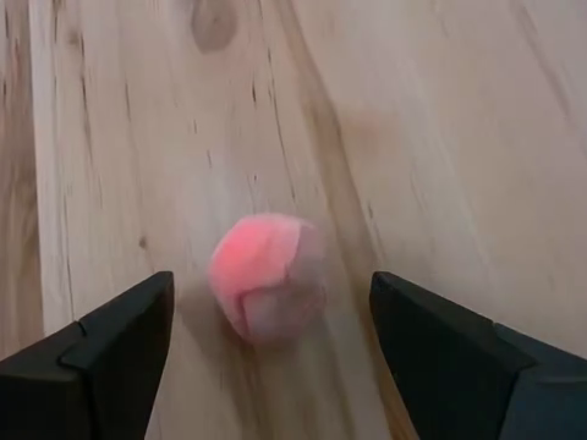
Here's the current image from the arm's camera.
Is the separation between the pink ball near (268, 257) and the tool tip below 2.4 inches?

yes

